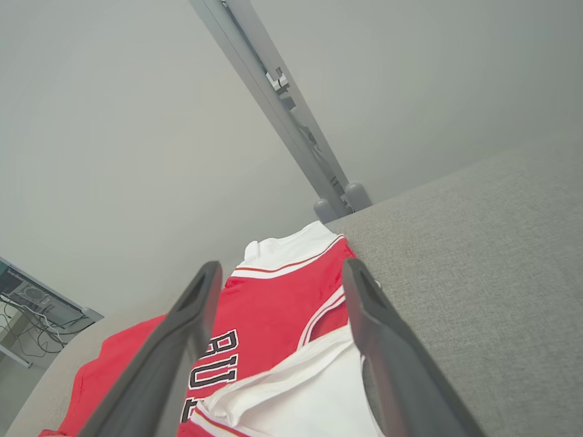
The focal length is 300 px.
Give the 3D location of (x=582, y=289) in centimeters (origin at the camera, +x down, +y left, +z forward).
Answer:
(4.1, -16.7, 17.2)

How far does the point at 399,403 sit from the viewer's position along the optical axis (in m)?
0.063

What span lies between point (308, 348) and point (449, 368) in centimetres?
9.2

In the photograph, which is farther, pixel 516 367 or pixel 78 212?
pixel 78 212

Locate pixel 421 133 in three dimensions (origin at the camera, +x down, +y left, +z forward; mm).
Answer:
(-146, -221, 516)

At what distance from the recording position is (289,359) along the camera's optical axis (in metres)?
0.221

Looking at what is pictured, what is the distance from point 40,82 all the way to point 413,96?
644mm

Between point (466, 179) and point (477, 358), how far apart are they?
0.172 metres

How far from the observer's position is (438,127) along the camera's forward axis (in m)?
0.504

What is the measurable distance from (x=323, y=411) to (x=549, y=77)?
545 mm

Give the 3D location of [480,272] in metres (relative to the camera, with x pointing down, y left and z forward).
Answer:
(0.038, -0.133, 0.214)

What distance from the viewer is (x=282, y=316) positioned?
278 mm

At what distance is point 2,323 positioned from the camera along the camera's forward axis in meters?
1.204

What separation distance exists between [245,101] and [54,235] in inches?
23.82

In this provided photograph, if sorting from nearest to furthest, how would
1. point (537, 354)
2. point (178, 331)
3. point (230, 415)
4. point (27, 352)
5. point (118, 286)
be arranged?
point (178, 331)
point (537, 354)
point (230, 415)
point (118, 286)
point (27, 352)

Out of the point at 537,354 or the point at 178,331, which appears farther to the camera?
the point at 537,354

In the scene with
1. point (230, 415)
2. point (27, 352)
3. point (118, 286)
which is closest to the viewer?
point (230, 415)

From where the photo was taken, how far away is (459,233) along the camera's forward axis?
9.76 inches

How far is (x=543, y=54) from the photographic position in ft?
1.364

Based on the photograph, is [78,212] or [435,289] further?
[78,212]

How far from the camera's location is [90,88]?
0.502 meters

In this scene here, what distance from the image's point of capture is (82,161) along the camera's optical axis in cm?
58.8

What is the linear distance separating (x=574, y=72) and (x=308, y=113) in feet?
1.288
